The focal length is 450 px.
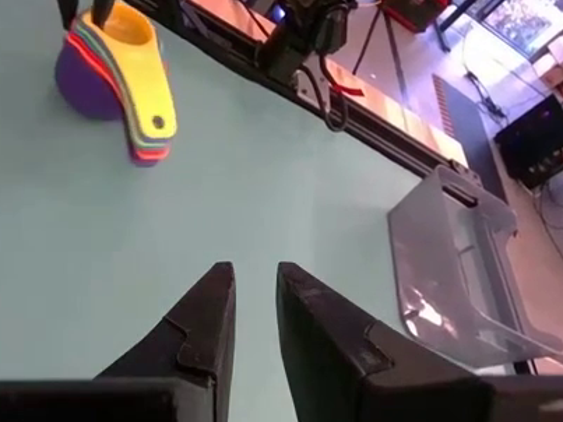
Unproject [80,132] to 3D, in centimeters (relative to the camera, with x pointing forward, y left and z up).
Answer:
(36.5, 17.0, 6.7)

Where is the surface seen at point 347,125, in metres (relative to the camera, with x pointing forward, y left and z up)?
(0.608, -0.083, 0.112)

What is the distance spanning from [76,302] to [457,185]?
45.0 centimetres

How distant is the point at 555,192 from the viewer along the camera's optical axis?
10.829 feet

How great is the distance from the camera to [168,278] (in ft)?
1.118

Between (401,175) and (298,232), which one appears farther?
(401,175)

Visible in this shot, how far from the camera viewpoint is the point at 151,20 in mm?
504

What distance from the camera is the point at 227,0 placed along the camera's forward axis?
24.26 inches

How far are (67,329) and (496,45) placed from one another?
16.226 ft

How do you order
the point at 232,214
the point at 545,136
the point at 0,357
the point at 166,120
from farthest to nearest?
the point at 545,136, the point at 232,214, the point at 166,120, the point at 0,357

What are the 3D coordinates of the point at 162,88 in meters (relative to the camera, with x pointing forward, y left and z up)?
(0.339, 0.091, 0.094)

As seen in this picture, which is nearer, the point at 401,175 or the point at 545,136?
the point at 401,175

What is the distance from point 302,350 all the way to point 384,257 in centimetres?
44.6

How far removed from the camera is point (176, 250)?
360 mm

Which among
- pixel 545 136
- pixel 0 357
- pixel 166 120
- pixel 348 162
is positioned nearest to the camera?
pixel 0 357

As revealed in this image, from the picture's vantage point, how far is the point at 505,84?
396.2cm

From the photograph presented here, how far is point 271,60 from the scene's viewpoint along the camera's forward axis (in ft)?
1.797

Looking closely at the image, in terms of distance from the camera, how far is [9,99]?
33.9 centimetres

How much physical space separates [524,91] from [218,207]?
4397mm

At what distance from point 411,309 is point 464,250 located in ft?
0.577

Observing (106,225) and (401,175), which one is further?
(401,175)

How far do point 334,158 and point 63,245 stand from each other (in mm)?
353

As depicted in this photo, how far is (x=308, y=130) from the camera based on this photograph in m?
0.568
